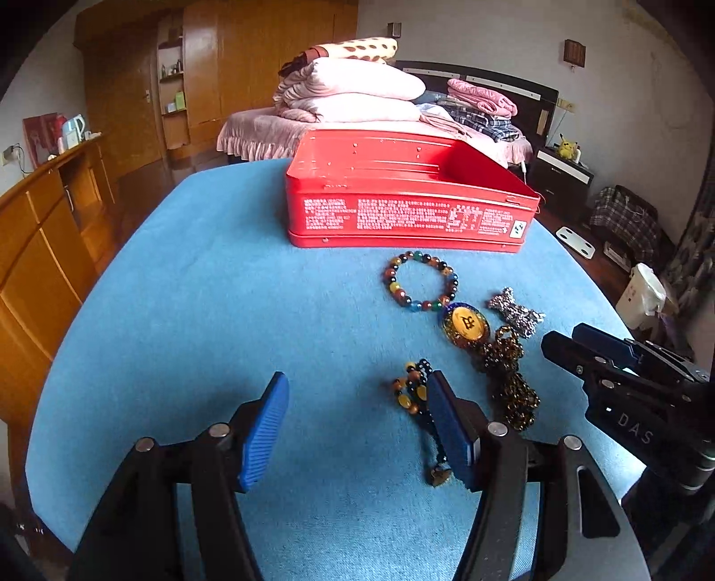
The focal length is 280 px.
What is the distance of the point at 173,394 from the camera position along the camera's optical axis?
137mm

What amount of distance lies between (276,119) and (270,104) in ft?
7.11

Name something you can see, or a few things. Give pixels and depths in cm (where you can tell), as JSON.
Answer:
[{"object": "wooden sideboard", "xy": [40, 232]}, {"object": "dark bead necklace", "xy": [414, 389]}, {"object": "silver chain", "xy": [516, 310]}, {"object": "blue cloth table", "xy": [201, 290], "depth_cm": 20.1}, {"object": "open red tin box", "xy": [411, 219], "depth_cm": 23.0}, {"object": "multicolour bead bracelet", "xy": [420, 281]}]

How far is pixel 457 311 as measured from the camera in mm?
187

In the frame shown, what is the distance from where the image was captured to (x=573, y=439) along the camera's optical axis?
0.191ft

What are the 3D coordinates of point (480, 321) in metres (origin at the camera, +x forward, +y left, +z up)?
(0.181, -0.087, -0.012)

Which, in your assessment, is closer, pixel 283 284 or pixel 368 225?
pixel 283 284

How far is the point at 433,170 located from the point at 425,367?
0.39m

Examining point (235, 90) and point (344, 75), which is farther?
point (235, 90)

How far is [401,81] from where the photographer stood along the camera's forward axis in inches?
39.92

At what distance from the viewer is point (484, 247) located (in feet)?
0.84

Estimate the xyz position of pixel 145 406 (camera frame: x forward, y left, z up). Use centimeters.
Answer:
(12.7, 13.5, -6.5)

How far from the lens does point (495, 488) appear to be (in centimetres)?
4.9

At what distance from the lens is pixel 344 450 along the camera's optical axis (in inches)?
4.98

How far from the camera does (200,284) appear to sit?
0.21 m

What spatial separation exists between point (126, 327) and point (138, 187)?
294.9cm

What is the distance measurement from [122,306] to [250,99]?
3482 millimetres
